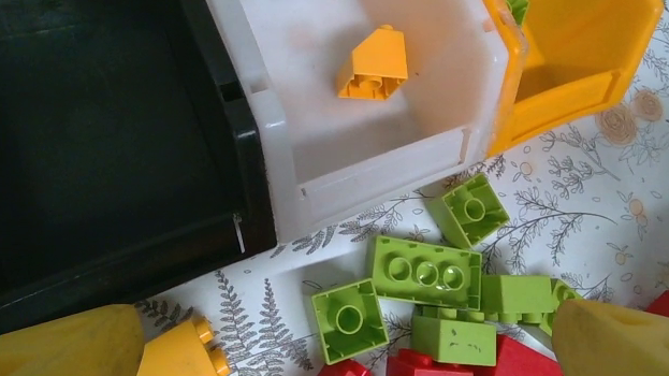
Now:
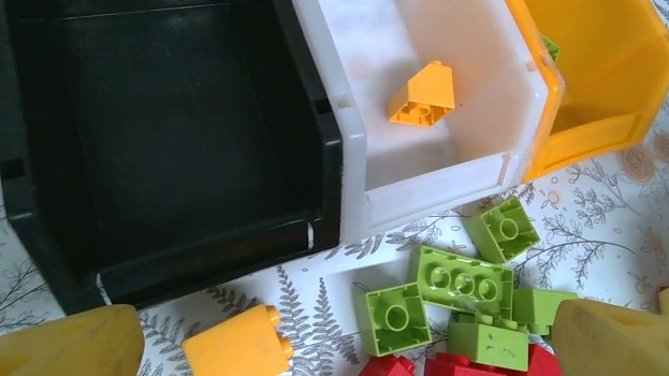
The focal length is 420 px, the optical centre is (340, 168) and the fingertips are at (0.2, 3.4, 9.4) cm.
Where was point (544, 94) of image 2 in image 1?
[504, 57]
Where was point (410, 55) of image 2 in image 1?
[360, 19]
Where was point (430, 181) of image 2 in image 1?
[379, 165]
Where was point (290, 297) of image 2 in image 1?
[232, 303]
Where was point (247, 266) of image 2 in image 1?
[176, 277]
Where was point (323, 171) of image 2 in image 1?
[240, 168]
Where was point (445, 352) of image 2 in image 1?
[408, 349]
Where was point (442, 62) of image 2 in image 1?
[394, 27]
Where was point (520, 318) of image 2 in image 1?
[488, 307]
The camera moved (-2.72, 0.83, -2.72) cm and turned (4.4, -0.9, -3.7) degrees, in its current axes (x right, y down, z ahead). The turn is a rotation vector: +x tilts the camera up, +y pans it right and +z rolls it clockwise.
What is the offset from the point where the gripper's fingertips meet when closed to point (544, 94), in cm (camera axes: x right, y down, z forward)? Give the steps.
Match in image 1: (504, 57)
Lens distortion: small
With the camera's turn undone = (504, 57) rotated by (-4.4, 0.9, 3.7) degrees = (515, 101)
Disparity in x = 515 − 544 = -29 px
Pixels from centre = 515 − 340 = 175 px
Depth = (focal length × move right − pixels from centre × move ahead) / disparity = (420 × (-2.72) − 175 × (-2.72)) / (-29) = (-1142.4 − (-476)) / (-29) = -666.4 / (-29) = 23.0 cm
Right of the camera = (x − centre x) × depth / focal length = (544 − 340) × 23.0 / 420 = 11.2 cm
Down from the camera = (y − centre y) × depth / focal length = (94 − 168) × 23.0 / 420 = -4.1 cm
From the fingertips = (right, down, depth) − fingertips = (11.2, -4.1, 23.0) − (0.2, 3.4, 9.4) = (11.0, -7.5, 13.6) cm
Between the fingers? no
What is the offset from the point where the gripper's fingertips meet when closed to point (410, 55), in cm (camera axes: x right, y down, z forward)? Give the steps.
Match in image 1: (360, 19)
Lens distortion: small
With the camera's turn undone = (360, 19) rotated by (-4.4, 0.9, 3.7) degrees = (374, 56)
Disparity in x = 374 − 410 = -36 px
Pixels from centre = 374 − 340 = 34 px
Depth = (focal length × move right − pixels from centre × move ahead) / disparity = (420 × (-2.72) − 34 × (-2.72)) / (-36) = (-1142.4 − (-92.48)) / (-36) = -1049.92 / (-36) = 29.2 cm
Right of the camera = (x − centre x) × depth / focal length = (410 − 340) × 29.2 / 420 = 4.9 cm
Down from the camera = (y − centre y) × depth / focal length = (55 − 168) × 29.2 / 420 = -7.9 cm
From the fingertips = (right, down, depth) − fingertips = (4.9, -7.9, 29.2) − (0.2, 3.4, 9.4) = (4.7, -11.3, 19.8) cm
Between the fingers? no
